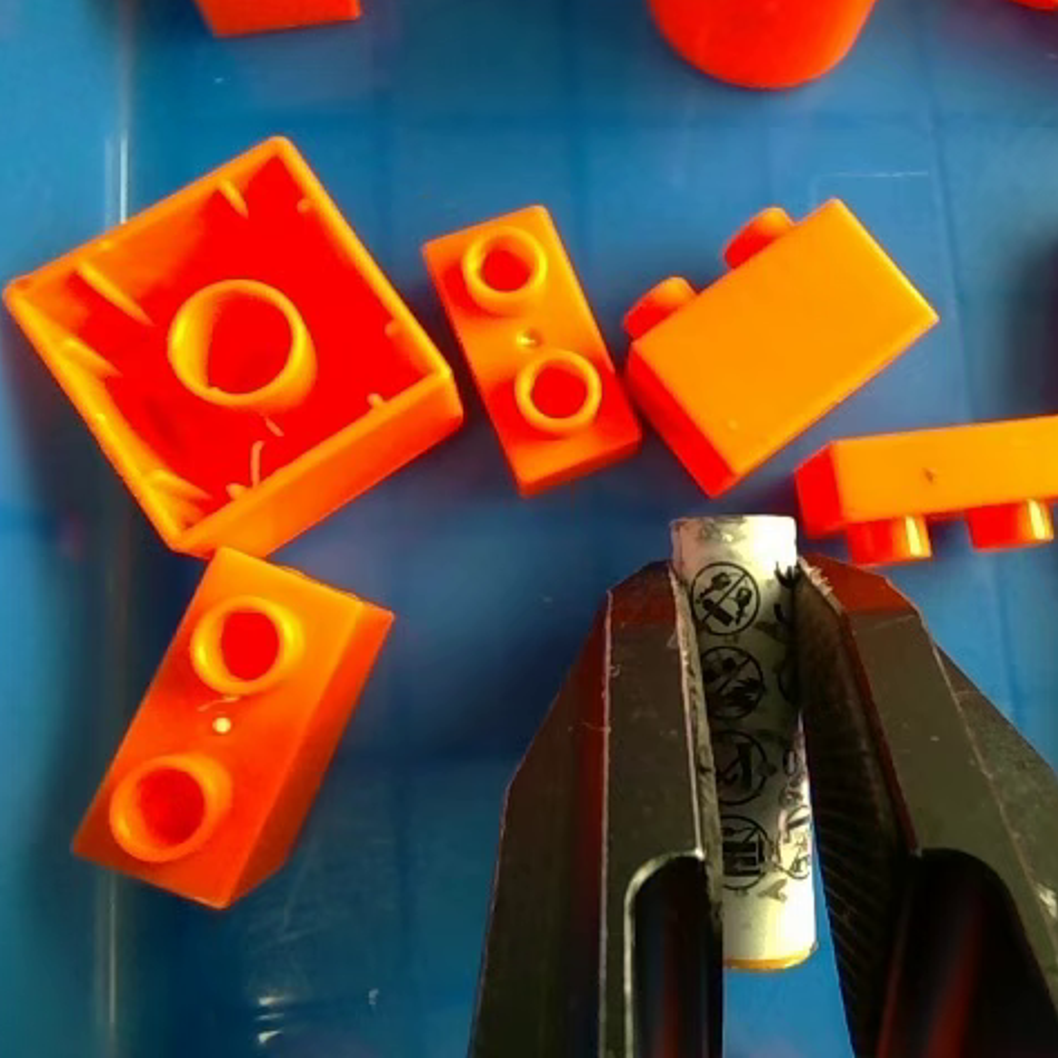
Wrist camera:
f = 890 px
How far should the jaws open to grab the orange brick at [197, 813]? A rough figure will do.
0.02 m.

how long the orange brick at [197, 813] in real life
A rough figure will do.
0.03 m.

